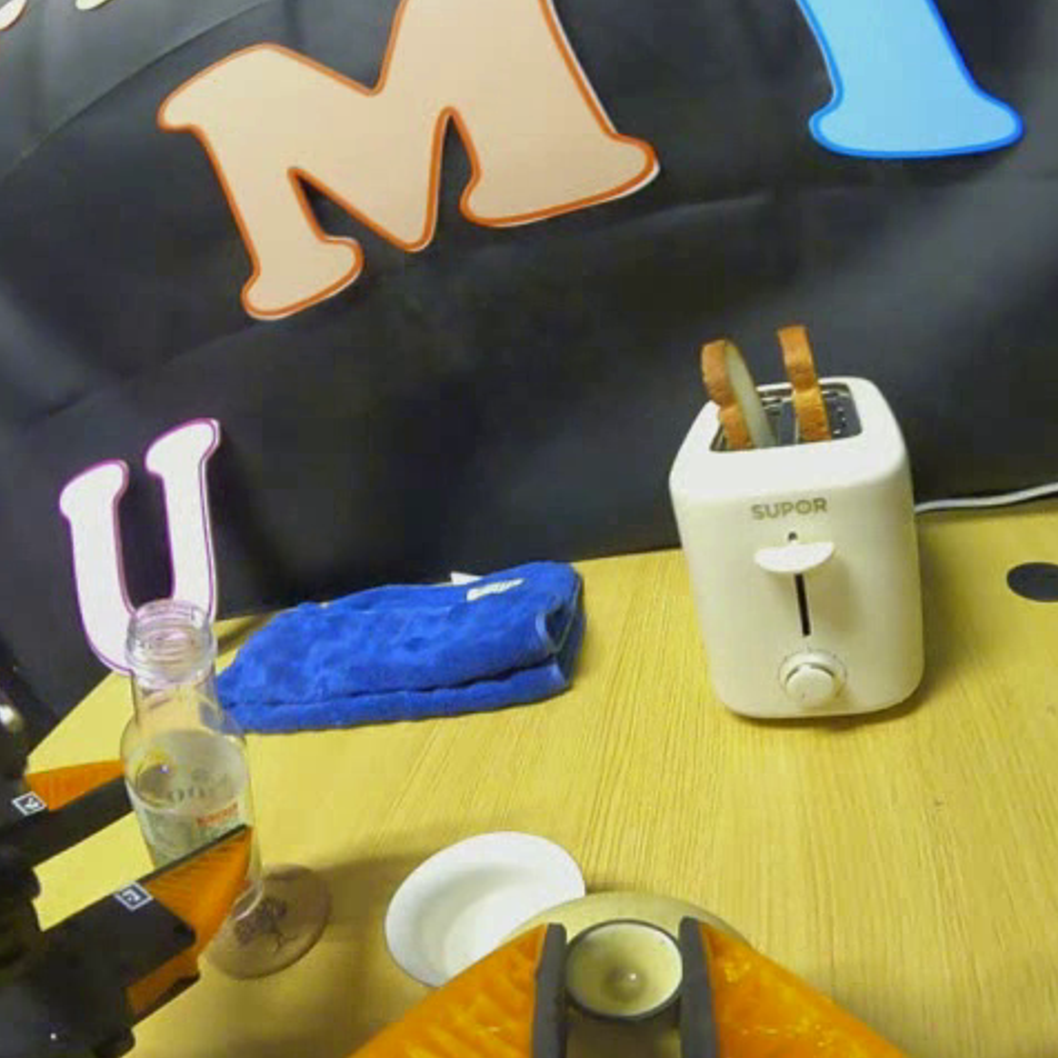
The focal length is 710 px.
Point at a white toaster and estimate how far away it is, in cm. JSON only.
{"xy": [790, 510], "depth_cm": 33.0}
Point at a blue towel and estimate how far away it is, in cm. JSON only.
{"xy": [316, 676], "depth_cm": 55.9}
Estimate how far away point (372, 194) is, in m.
0.481
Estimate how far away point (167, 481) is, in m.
0.686
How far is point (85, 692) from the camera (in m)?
0.723
